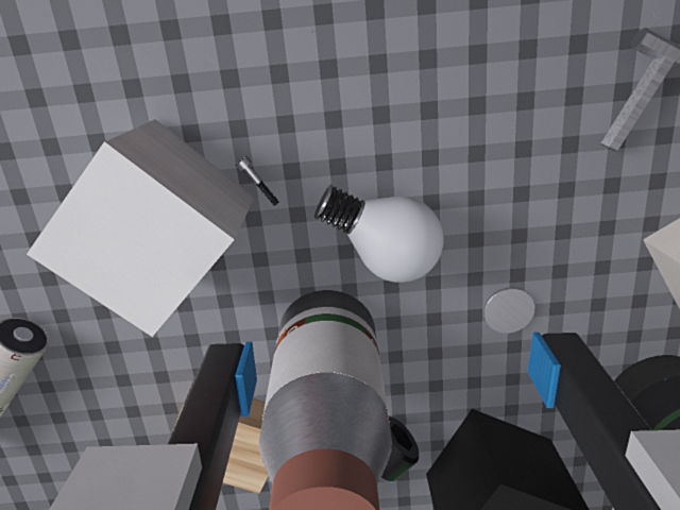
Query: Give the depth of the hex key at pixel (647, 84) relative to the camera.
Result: 18.1 centimetres
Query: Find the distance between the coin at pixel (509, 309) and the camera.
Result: 21.9 centimetres
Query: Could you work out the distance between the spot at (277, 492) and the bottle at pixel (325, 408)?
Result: 2.6 centimetres
